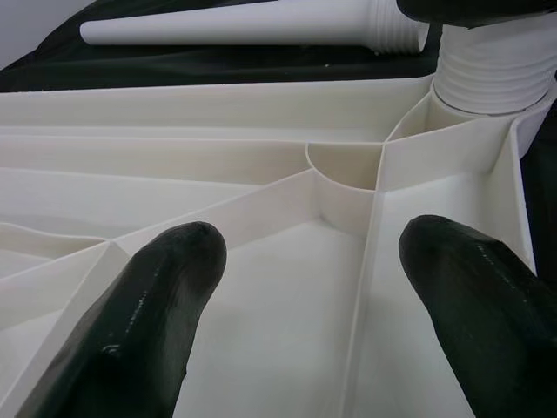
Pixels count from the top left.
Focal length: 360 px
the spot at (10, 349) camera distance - 0.162 metres.
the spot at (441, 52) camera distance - 0.160 metres.
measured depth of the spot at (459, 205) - 0.161 metres.
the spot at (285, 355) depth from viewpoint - 0.131 metres.
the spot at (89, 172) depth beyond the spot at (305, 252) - 0.083 metres.
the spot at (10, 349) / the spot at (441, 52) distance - 0.239 metres.
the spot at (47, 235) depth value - 0.201 metres.
